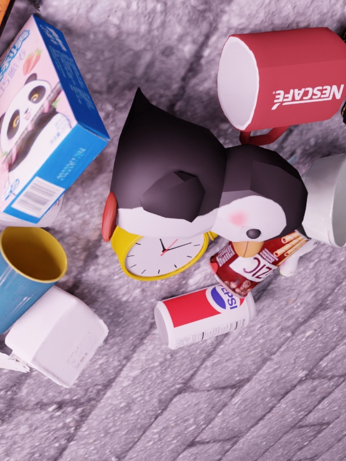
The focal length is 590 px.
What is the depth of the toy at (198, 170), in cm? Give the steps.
Edge pixels: (113, 162), (307, 204)
True size ~ 18.6 cm
Size in pixels = sqrt((307 - 113)**2 + (204 - 162)**2) = 198 px
Distance from the camera = focal length * true size / size in pixels = 590 * 18.6 / 198 = 55.4 cm
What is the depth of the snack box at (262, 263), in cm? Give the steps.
Edge pixels: (221, 284), (296, 231)
True size ~ 12.1 cm
Size in pixels = sqrt((296 - 221)**2 + (284 - 231)**2) = 92 px
Distance from the camera = focal length * true size / size in pixels = 590 * 12.1 / 92 = 77.6 cm
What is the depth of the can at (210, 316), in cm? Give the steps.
Edge pixels: (156, 328), (252, 298)
True size ~ 14.4 cm
Size in pixels = sqrt((252 - 156)**2 + (328 - 298)**2) = 101 px
Distance from the camera = focal length * true size / size in pixels = 590 * 14.4 / 101 = 84.1 cm
